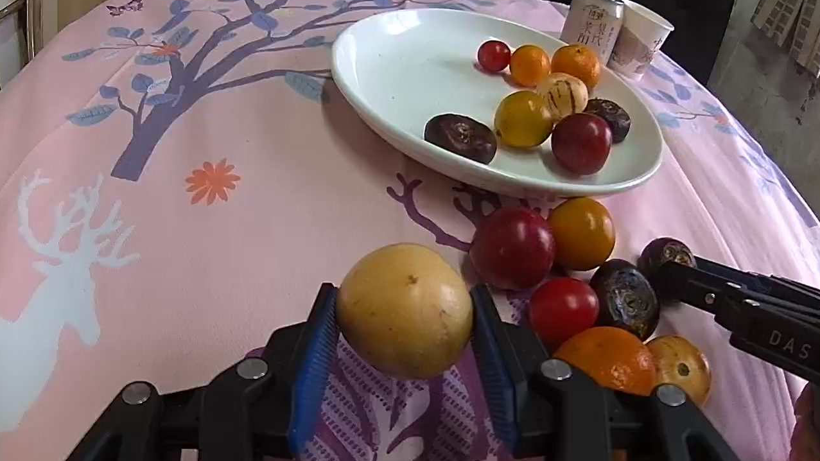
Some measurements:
Question: Is the claim 'the dark fruit seen at (x=625, y=298) is nearer the camera than the pale yellow round fruit seen at (x=404, y=311)' true?
Answer: no

Question: Seen from the camera, is the motion left or right when the hand shifts sideways from where the pale yellow round fruit seen at (x=404, y=311) is to where the small tomato seen at (x=564, y=311) is?
Answer: right

Question: Which way, left or right, should you tell someone standing in front of the camera and facing it to turn so the small tomato seen at (x=564, y=311) is straight ahead?
Answer: left

Question: Would a student be correct in claiming the camera is closer to the pale yellow round fruit seen at (x=404, y=311) than to the dark fruit seen at (x=625, y=298)?
Answer: yes

